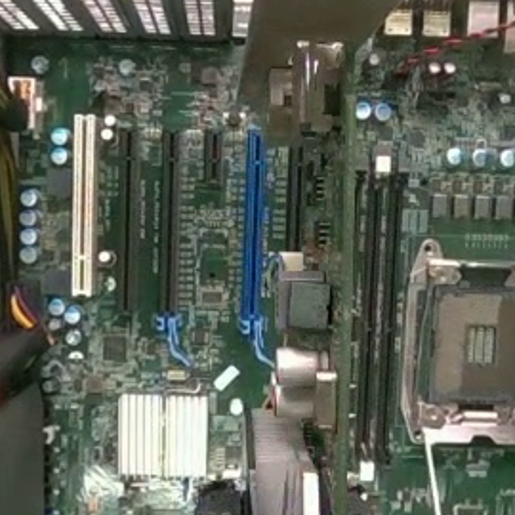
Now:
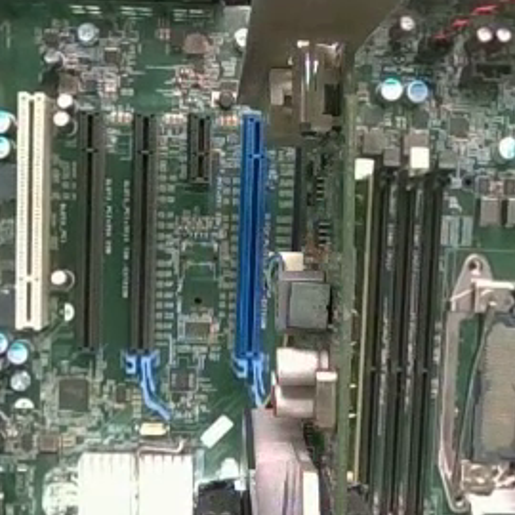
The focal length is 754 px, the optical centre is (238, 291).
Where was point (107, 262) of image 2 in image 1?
[141, 245]
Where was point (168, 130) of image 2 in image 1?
[189, 142]
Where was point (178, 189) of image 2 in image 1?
[196, 188]
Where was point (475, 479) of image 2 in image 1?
[430, 417]
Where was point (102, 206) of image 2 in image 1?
[137, 202]
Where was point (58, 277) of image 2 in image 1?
[103, 256]
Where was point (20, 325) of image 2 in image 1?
[75, 293]
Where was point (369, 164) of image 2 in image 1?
hidden
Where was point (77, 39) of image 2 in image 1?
[118, 71]
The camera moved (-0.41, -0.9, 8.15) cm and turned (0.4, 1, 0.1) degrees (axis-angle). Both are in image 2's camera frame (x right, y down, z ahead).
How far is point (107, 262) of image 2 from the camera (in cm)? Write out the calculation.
Same point in image 1: (141, 245)
Lens distortion: small
Corrected for the turn = (141, 245) rotated by (-0.4, -1, -0.1) degrees = (128, 250)
Shift in x = 128 − 107 = 21 px
Pixels from centre = 128 − 238 = -110 px
Depth = (focal length × move right − pixels from centre × move ahead) / shift = (754 × (-0.41) − (-110) × 8.15) / 21 = (-309.14 − (-896.5)) / 21 = 587.36 / 21 = 28.0 cm
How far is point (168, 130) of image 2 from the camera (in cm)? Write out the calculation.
Same point in image 1: (189, 142)
Lens distortion: small
Corrected for the turn = (189, 142) rotated by (-0.4, -1, -0.1) degrees = (176, 147)
Shift in y = 147 − 130 = 17 px
Pixels from centre = 147 − 291 = -144 px
Depth = (focal length × move down − pixels from centre × move ahead) / shift = (754 × (-0.9) − (-144) × 8.15) / 17 = (-678.6 − (-1173.6)) / 17 = 495 / 17 = 29.1 cm
